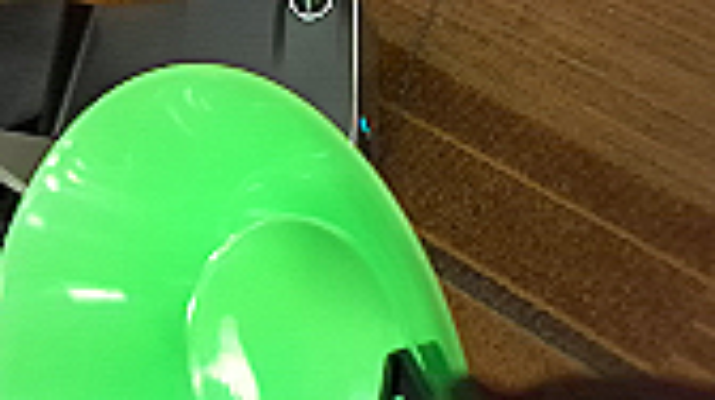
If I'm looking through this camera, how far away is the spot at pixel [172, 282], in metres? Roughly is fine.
0.19

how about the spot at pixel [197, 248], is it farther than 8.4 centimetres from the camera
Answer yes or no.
Yes.

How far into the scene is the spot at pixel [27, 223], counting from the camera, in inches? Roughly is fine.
7

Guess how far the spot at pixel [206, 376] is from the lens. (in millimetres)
187

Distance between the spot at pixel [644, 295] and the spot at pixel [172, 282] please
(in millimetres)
740

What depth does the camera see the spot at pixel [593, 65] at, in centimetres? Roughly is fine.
68

